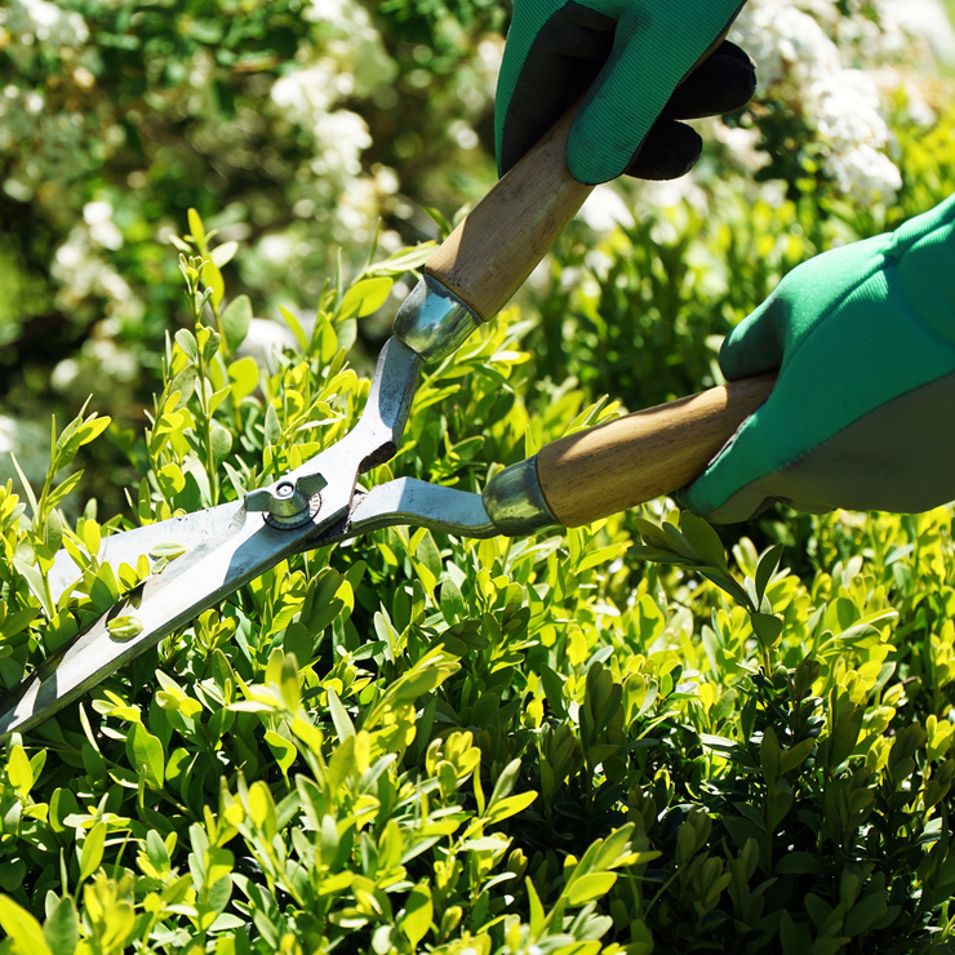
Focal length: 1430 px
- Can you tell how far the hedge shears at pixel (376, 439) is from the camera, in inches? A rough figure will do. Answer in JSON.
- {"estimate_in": 26}
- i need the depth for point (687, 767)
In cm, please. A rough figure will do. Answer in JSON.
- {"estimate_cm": 68}
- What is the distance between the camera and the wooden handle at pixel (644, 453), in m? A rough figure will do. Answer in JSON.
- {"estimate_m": 0.62}
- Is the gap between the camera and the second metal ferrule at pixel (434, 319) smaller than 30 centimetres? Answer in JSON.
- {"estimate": false}
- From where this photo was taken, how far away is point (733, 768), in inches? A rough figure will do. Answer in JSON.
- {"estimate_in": 26}
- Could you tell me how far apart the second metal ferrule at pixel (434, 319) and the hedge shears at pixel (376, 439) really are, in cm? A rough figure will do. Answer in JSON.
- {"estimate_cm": 6}
